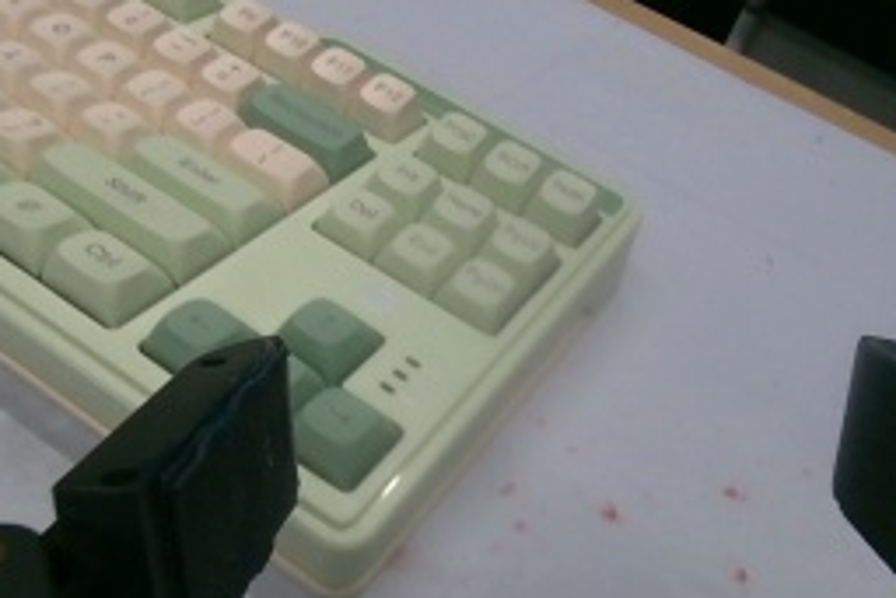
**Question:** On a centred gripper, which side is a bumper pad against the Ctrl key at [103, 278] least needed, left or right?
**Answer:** Right.

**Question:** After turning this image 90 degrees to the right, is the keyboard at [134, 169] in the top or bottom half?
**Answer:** Top.

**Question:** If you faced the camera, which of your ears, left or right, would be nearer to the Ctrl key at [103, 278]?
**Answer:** Right.

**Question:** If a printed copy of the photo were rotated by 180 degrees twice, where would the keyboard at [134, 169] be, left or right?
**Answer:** Left.

